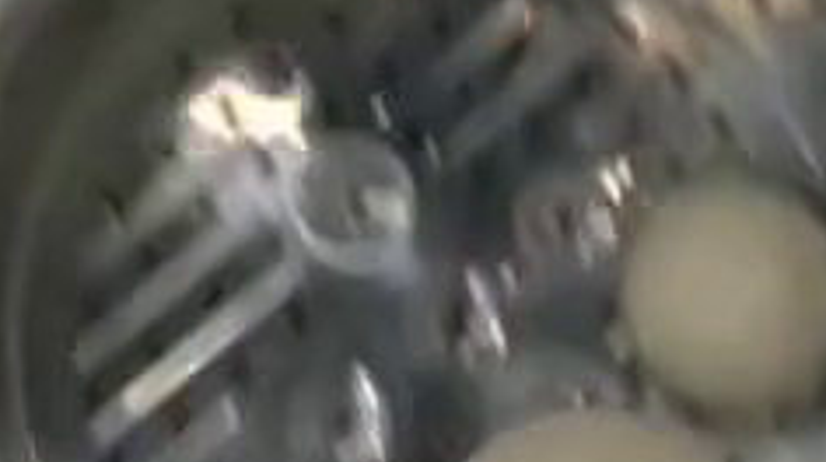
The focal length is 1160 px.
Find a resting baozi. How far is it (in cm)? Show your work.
Location: (733, 299)
Endpoints: (678, 396), (802, 201)
Size in the image = sqrt((802 - 678)^2 + (396 - 201)^2) = 231 px
Actual size ≈ 7.4 cm
Distance from the camera = focal length * actual size / size in the image = 1160 * 7.4 / 231 = 37.2 cm
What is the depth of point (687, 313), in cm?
35.2
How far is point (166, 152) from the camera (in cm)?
38.4
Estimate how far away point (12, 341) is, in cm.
35.7
